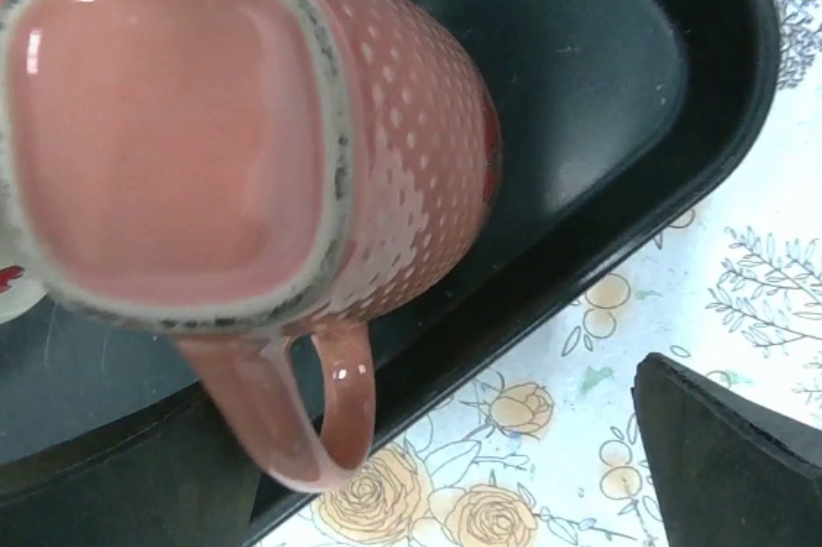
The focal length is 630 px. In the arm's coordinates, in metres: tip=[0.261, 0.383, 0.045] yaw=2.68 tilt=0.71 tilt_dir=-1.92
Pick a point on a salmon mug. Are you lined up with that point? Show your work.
Salmon mug: at (242, 116)
Spot straight below the gripper: (461, 347)
Gap right in the image: about -0.019 m
Gap up in the image: about 0.052 m
Image right, in the arm's axes = (cos(yaw), sin(yaw)) = (cos(2.68), sin(2.68)) = (-0.895, 0.445)
Image up, in the arm's axes = (-sin(yaw), cos(yaw)) = (-0.445, -0.895)
Move = gap right * image right + gap up * image up = -0.019 * (-0.895, 0.445) + 0.052 * (-0.445, -0.895) = (-0.006, -0.055) m
Target = tip + move = (0.261, 0.383) + (-0.006, -0.055) = (0.255, 0.328) m
Distance to move = sqrt((-0.006)^2 + (-0.055)^2) = 0.055 m
Lined up (within 0.02 m)? 0.055 >= 0.02, so no
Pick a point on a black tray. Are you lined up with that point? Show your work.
Black tray: at (612, 24)
Spot straight below the gripper: (461, 347)
Gap right in the image: about 0.040 m
Gap up in the image: about 0.084 m
Image right, in the arm's axes = (cos(yaw), sin(yaw)) = (cos(2.68), sin(2.68)) = (-0.895, 0.445)
Image up, in the arm's axes = (-sin(yaw), cos(yaw)) = (-0.445, -0.895)
Move = gap right * image right + gap up * image up = 0.040 * (-0.895, 0.445) + 0.084 * (-0.445, -0.895) = (-0.073, -0.057) m
Target = tip + move = (0.261, 0.383) + (-0.073, -0.057) = (0.188, 0.326) m
Distance to move = sqrt((-0.073)^2 + (-0.057)^2) = 0.093 m
Lined up (within 0.02 m)? 0.093 >= 0.02, so no
